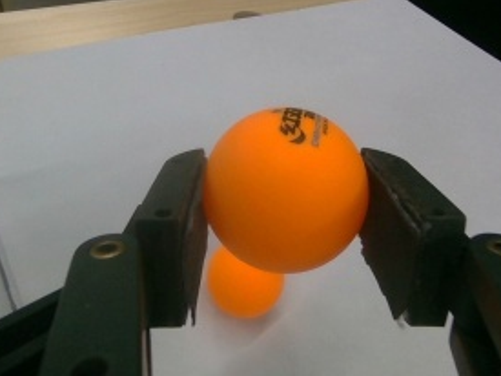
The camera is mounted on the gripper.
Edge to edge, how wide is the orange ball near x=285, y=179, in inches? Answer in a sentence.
To fit around the orange ball near x=285, y=179, the fingers should spread 1.3 inches.
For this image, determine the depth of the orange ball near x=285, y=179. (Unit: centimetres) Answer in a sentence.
The depth of the orange ball near x=285, y=179 is 7.1 centimetres.
